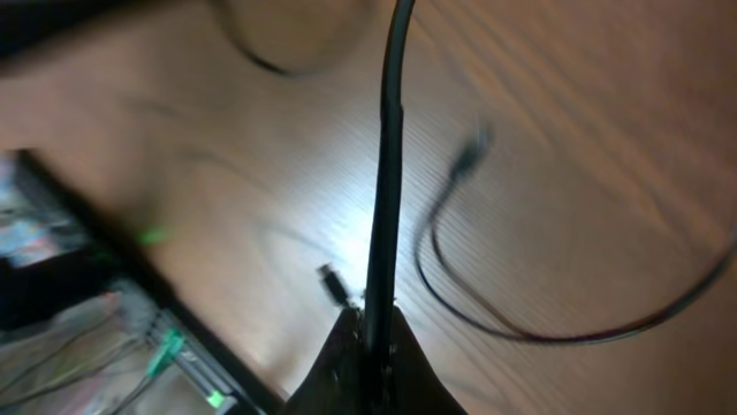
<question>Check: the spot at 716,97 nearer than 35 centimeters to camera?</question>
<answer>Yes.</answer>
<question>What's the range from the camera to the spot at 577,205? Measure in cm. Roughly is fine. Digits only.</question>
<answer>26</answer>
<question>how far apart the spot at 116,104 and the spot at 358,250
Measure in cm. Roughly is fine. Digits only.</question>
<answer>33</answer>
